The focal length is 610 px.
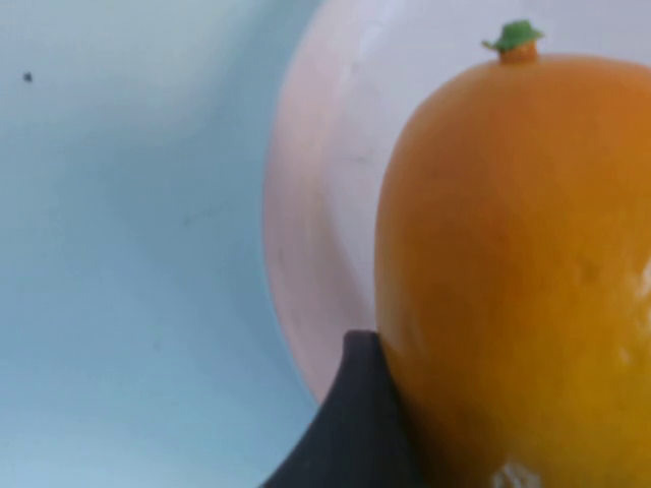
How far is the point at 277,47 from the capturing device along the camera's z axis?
177 millimetres

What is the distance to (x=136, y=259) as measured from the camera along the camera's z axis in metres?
0.189

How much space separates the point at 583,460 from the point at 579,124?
1.71 inches

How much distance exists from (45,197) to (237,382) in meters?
0.082

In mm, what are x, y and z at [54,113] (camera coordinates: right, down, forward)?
(-80, -42, 187)

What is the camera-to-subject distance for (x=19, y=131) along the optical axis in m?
0.190

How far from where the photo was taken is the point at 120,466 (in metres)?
0.200

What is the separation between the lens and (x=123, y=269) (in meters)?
0.190

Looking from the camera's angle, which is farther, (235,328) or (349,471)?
(235,328)

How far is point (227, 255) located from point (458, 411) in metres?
0.116

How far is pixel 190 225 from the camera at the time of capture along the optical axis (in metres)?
0.188

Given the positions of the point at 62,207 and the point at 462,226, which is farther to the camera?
the point at 62,207

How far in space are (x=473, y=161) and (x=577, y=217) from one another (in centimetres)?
1.6

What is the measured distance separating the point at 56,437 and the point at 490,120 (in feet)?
0.586

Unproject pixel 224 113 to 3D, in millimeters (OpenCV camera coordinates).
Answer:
(-29, -41, 182)

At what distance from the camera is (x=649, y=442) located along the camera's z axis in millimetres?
75

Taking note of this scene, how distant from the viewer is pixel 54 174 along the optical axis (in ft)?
0.622

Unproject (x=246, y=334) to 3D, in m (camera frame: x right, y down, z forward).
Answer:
(-0.023, 0.026, 0.189)

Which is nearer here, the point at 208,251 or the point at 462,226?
the point at 462,226

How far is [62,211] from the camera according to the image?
191mm
